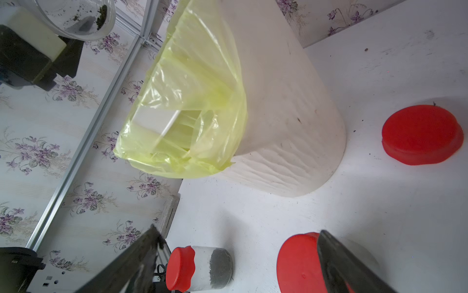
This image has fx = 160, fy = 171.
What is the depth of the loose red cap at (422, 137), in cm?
19.3
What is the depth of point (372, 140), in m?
0.26
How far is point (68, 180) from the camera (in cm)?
57.1
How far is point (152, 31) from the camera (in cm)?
66.9
